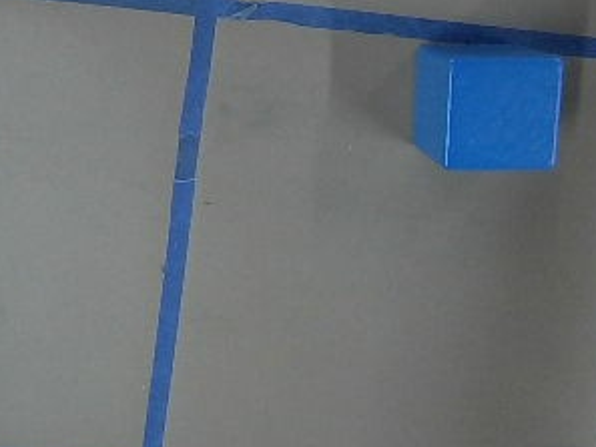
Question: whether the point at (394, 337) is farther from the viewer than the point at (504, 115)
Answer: Yes.

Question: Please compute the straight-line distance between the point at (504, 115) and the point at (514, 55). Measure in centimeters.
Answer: 2.6 centimetres.

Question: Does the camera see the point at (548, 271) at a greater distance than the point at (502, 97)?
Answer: Yes.

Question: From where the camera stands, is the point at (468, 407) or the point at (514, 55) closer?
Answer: The point at (514, 55).

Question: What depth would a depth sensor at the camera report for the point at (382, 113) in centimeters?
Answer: 45.0 centimetres.

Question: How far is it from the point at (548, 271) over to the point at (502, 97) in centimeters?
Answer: 11.9 centimetres.

